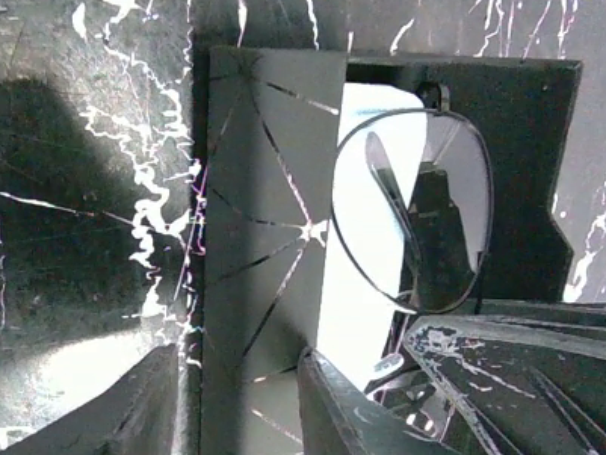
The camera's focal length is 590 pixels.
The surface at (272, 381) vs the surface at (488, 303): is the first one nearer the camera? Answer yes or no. yes
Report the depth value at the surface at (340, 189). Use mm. 163 mm, roughly.
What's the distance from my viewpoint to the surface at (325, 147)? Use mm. 132 mm.
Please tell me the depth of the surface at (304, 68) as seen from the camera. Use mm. It's about 126 mm away.
